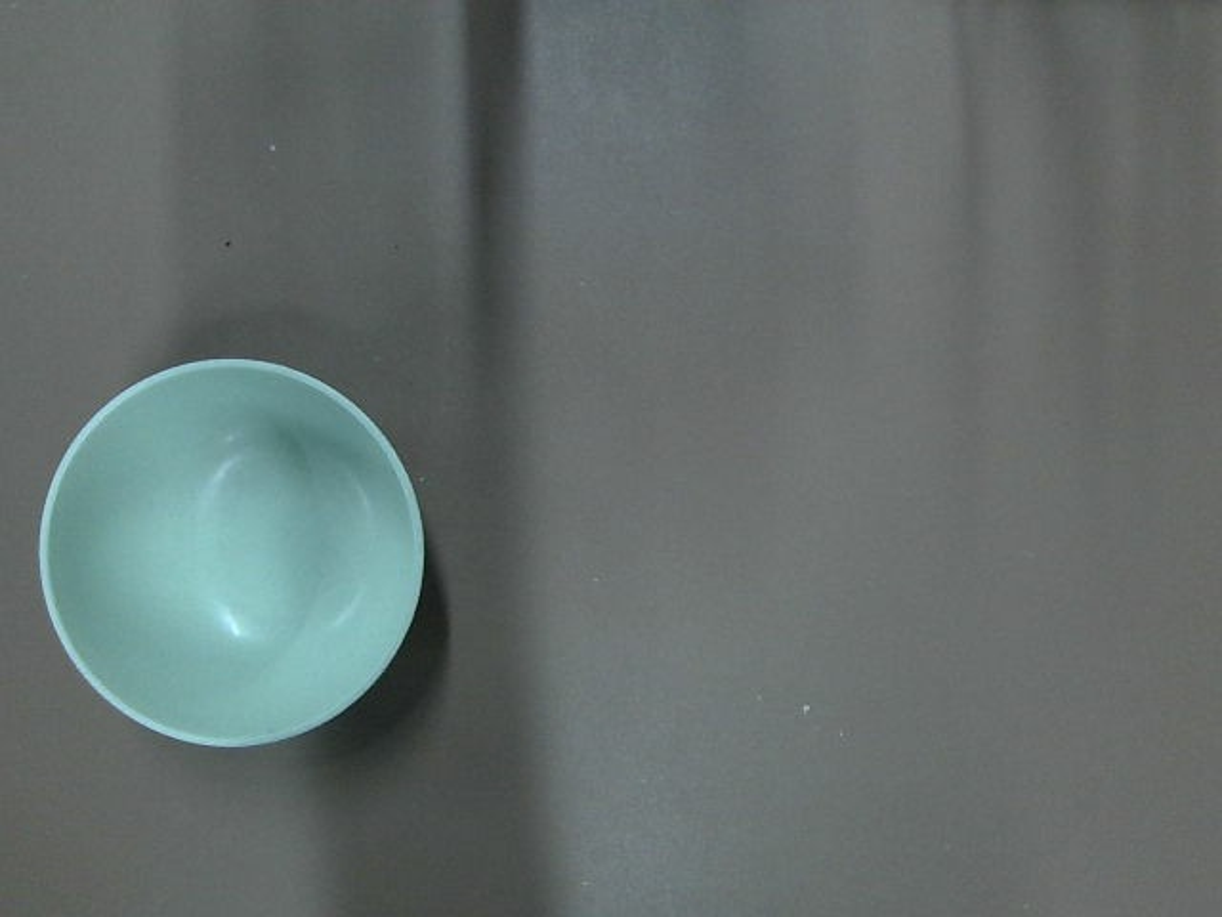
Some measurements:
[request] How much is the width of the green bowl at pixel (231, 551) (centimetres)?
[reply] 13.6 centimetres
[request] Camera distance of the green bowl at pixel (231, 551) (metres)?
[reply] 0.362 metres
